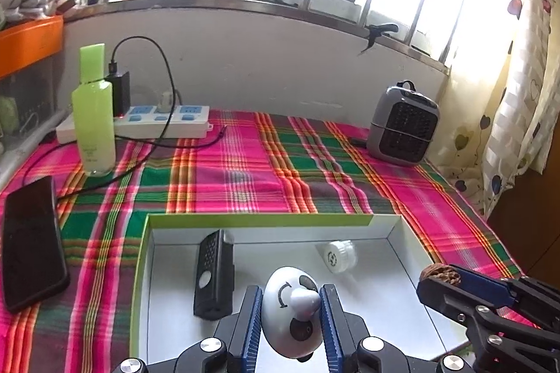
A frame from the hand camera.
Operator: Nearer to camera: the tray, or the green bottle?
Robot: tray
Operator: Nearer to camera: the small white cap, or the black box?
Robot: black box
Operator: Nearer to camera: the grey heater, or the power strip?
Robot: power strip
